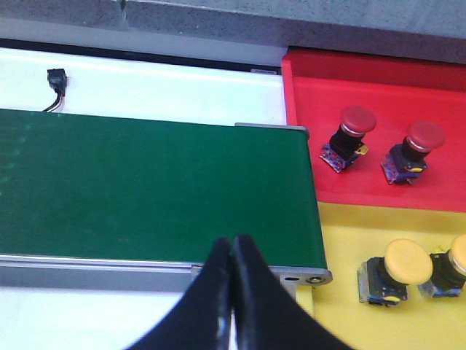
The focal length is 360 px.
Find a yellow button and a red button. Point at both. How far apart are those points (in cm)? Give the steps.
Yellow button: pixel (408, 262), depth: about 28.7 cm
Red button: pixel (358, 118), depth: about 37.8 cm
Difference in the image plane: about 12.7 cm
Depth difference = 37.8 - 28.7 = 9.1 cm
Distance = sqrt(difference in the image plane^2 + depth difference^2) = sqrt(12.7^2 + 9.1^2) = 15.6 cm
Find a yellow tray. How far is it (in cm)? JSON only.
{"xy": [358, 231], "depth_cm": 38.3}
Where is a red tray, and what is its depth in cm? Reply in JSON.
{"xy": [403, 91], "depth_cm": 52.5}
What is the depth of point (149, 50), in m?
0.52
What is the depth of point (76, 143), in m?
0.33
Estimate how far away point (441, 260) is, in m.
0.32
